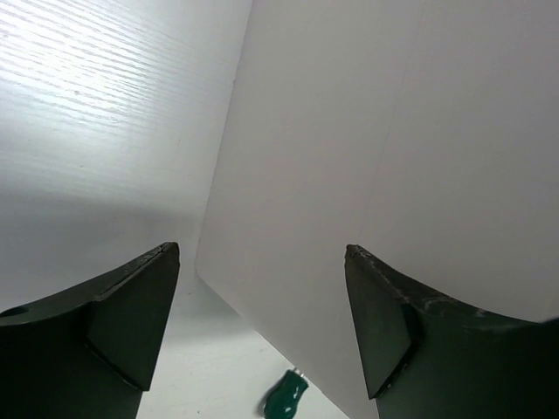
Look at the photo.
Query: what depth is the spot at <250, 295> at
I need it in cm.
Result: 22.3 centimeters.
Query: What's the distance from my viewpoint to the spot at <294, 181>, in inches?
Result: 7.8 inches.
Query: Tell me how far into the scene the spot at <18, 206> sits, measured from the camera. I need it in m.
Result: 0.208 meters.
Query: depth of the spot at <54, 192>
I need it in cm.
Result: 21.8 centimeters.
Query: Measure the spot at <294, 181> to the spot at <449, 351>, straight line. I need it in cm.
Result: 14.5 centimeters.
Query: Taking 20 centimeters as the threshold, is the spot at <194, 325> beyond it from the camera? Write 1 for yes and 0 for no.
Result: 1
